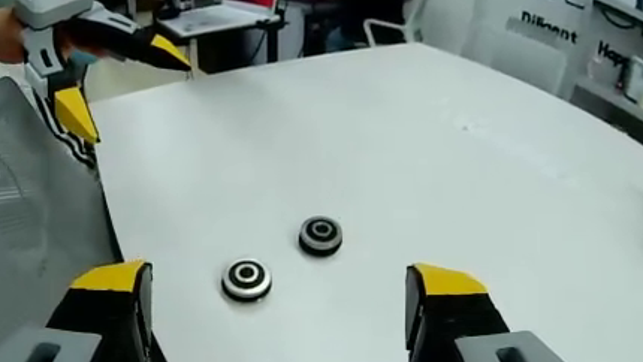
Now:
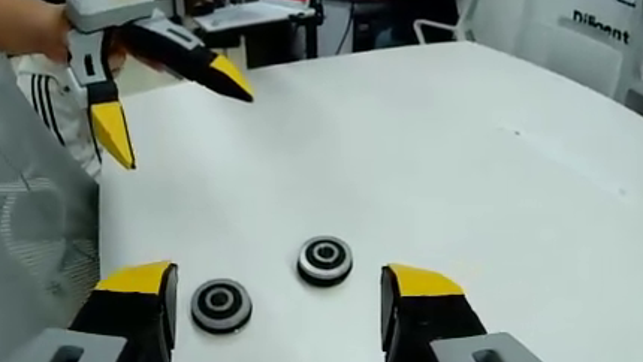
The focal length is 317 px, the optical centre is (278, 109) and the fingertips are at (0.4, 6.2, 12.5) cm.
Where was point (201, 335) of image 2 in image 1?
[229, 304]
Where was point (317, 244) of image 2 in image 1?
[315, 222]
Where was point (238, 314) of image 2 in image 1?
[262, 284]
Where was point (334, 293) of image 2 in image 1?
[330, 262]
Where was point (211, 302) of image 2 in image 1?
[240, 275]
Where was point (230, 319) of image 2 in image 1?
[256, 289]
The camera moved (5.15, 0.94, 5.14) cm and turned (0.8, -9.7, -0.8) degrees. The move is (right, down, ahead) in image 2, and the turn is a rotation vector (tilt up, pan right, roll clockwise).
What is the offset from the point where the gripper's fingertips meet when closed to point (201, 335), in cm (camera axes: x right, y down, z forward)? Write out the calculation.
Match in image 1: (229, 304)
Lens distortion: too large to triangulate
Estimated depth: about 17.6 cm
Right of the camera: about -5.4 cm
Down from the camera: about 15.9 cm
Offset = (right, down, depth) - fingertips = (-5.4, 15.9, 17.6) - (0.4, 6.2, 12.5) = (-5.8, 9.7, 5.1) cm
Is that point where the fingertips would close? no
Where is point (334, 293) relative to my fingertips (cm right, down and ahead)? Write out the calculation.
Match in image 1: (330, 262)
Lens distortion: large, but it has little effect on this depth
Corrected for the turn = (330, 262) rotated by (-0.8, 9.7, 0.8) degrees = (386, 275)
Shift in x = 386 - 334 = 52 px
Pixels from centre = 386 - 278 = 108 px
Depth = (focal length * move right - pixels from centre * move ahead) / shift = (317 * 5.15 - 108 * 5.14) / 52 = (1632.55 - 555.12) / 52 = 1077.43 / 52 = 20.7 cm
Right of the camera: about 4.2 cm
Down from the camera: about 13.9 cm
Offset = (right, down, depth) - fingertips = (4.2, 13.9, 20.7) - (0.4, 6.2, 12.5) = (3.8, 7.7, 8.2) cm
Is that point where the fingertips would close? no
